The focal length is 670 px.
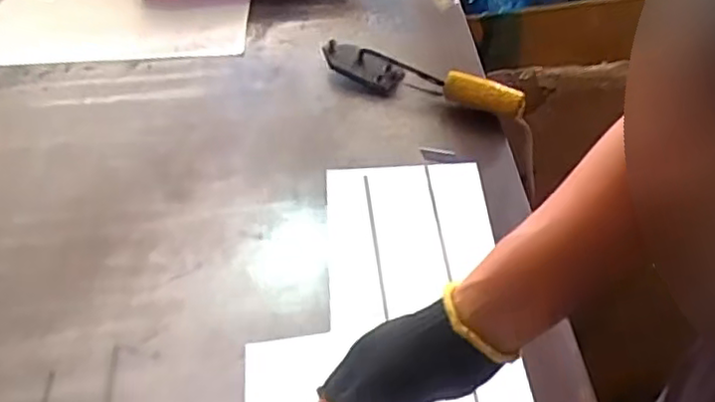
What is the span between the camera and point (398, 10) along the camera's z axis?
3.253ft

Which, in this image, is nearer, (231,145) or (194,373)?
(194,373)

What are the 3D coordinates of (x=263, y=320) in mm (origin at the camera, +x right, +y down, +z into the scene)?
(-86, 112, 655)

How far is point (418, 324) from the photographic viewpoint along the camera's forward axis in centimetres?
49.5

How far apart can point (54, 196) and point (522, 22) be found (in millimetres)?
955

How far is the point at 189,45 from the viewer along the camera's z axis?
3.120 feet

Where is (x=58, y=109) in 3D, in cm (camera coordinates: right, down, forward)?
(-35.6, -11.2, 85.5)

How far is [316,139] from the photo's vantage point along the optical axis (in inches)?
31.72

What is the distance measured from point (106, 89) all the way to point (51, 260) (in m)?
0.263

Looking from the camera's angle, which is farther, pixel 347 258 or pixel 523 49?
pixel 523 49

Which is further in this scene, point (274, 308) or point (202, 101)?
point (202, 101)

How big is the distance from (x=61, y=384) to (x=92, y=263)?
0.124m

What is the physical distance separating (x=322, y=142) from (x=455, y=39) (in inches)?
11.64

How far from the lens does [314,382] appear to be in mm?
616

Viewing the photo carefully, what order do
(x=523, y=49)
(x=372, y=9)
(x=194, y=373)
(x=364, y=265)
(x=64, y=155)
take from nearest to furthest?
(x=194, y=373) → (x=364, y=265) → (x=64, y=155) → (x=372, y=9) → (x=523, y=49)

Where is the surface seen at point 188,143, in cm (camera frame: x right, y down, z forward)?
(-19.7, -6.9, 82.3)

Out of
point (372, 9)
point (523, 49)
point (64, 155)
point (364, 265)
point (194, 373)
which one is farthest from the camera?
point (523, 49)

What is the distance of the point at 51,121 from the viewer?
844 mm

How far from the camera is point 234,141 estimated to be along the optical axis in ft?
2.680

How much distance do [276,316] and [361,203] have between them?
0.167 metres

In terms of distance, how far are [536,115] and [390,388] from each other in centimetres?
89.1

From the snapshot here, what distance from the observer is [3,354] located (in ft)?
2.143

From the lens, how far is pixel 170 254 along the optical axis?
71.5 cm
